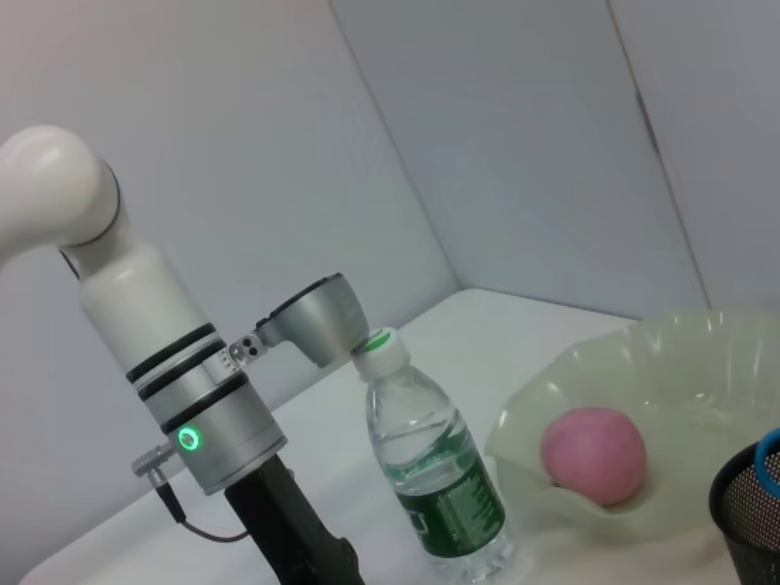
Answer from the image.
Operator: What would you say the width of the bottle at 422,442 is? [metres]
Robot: 0.058 metres
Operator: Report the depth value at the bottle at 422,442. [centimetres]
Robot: 52.0 centimetres
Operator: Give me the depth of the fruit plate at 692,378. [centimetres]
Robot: 60.5 centimetres
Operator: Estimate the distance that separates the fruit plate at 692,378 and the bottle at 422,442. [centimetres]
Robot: 21.8 centimetres
